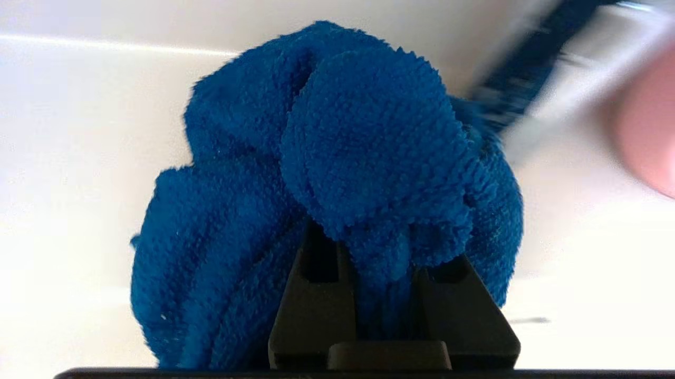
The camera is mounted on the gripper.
3D distance between point 37,153 and point 122,247 (millimeters) ... 64
deeper object, point 169,142 vs point 122,247 ... point 169,142
depth to point 159,147 (millimeters) ... 165
point 37,153 camera distance (millimeters) ... 156
range point 63,172 to point 113,183 (millimeters) ... 23
lens-to-point 113,183 distance (millimeters) ... 154
